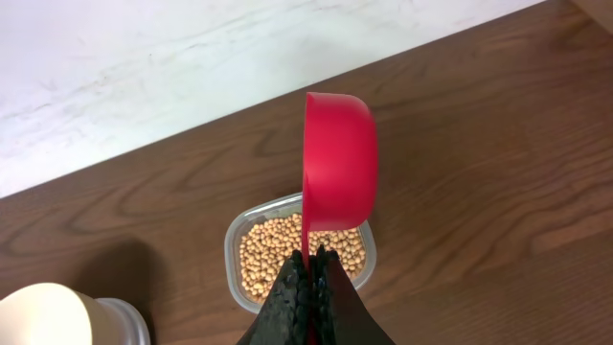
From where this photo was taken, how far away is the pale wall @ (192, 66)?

436 mm.

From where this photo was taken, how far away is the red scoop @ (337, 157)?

92 mm.

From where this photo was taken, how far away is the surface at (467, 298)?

342 mm.

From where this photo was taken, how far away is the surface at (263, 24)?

412 mm.

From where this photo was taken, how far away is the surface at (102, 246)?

466 mm.

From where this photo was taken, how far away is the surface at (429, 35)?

509 mm.

